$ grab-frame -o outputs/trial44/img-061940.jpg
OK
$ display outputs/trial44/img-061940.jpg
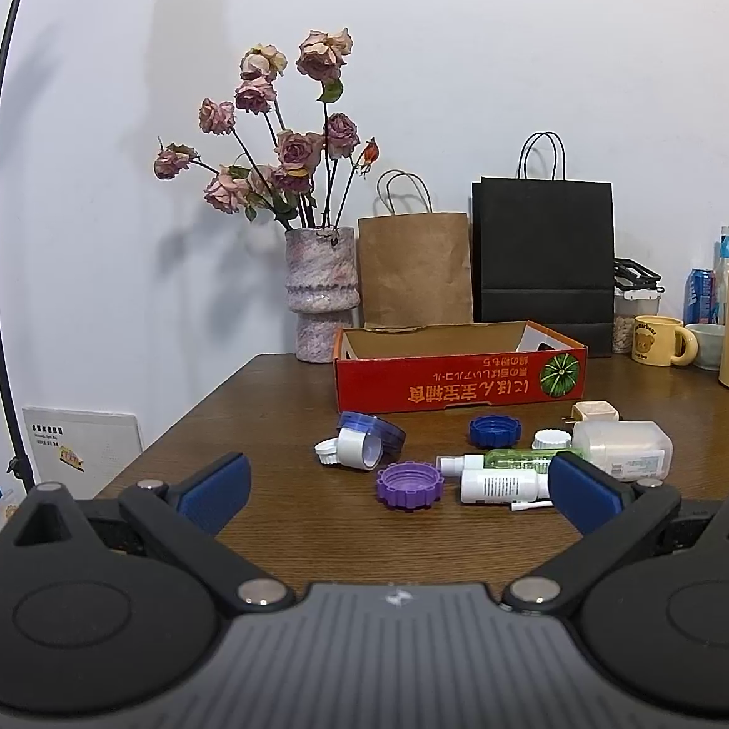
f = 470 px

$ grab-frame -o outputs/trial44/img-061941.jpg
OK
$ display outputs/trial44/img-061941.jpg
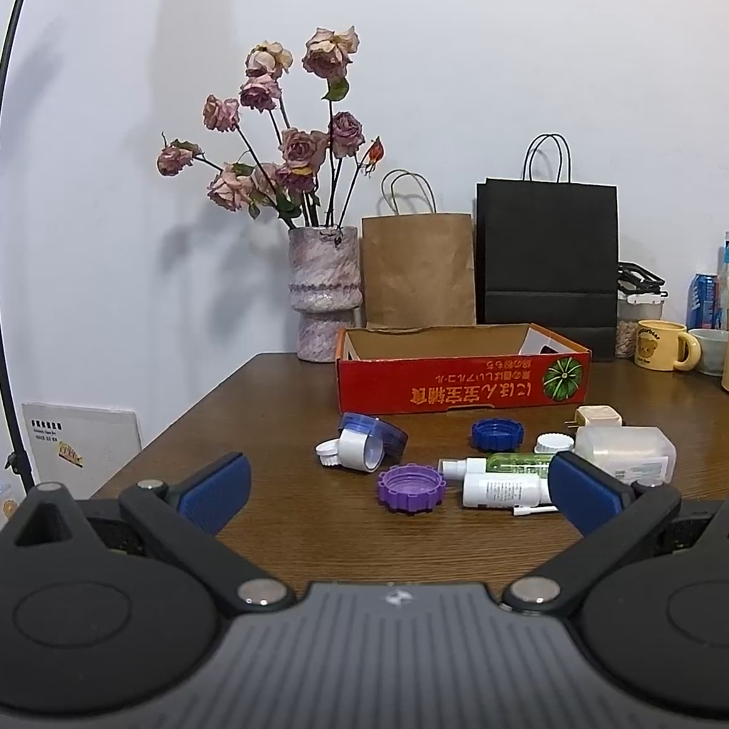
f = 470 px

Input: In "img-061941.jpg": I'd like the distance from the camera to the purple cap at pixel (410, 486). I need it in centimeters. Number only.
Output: 35.5
